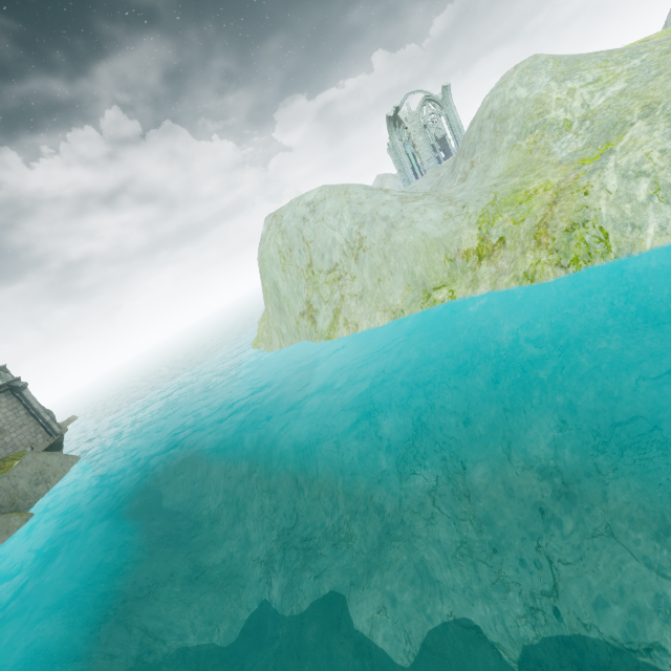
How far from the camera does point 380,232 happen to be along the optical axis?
18047mm

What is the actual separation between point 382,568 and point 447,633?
249 cm

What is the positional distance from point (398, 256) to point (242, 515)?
16.4 m

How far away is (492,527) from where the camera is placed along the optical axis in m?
10.5

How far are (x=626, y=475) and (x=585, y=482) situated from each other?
1.01 metres

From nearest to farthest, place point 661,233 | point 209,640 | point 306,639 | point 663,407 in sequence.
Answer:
point 663,407
point 661,233
point 306,639
point 209,640

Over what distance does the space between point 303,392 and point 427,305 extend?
9.40 meters

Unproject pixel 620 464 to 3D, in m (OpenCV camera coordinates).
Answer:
(7.60, 3.46, 8.95)

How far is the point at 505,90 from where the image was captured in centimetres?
1764

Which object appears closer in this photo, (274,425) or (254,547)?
(254,547)

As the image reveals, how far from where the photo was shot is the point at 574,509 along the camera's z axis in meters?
9.43

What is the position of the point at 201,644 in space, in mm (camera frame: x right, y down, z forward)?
(-5768, 13323, 14477)

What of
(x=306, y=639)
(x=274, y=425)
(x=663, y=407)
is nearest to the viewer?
(x=663, y=407)

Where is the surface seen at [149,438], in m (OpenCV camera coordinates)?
(-16.87, 9.36, 30.41)

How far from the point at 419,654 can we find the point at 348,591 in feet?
9.46

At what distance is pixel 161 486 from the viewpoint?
2609cm

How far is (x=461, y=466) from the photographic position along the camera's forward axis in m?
11.8

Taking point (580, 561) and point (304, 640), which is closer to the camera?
point (580, 561)

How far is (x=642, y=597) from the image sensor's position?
26.4ft

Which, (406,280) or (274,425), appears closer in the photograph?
(406,280)

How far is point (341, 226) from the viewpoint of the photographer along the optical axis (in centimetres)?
1983

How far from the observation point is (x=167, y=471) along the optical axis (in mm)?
27141

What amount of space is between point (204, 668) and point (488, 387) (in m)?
16.1
